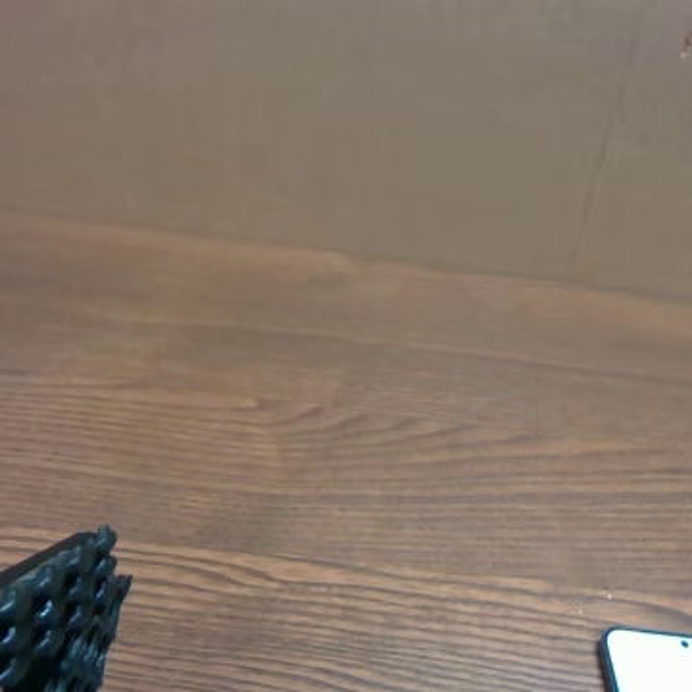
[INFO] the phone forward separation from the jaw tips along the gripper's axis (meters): 0.112
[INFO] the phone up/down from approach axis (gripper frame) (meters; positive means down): +0.171
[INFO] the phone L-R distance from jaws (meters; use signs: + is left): -0.105
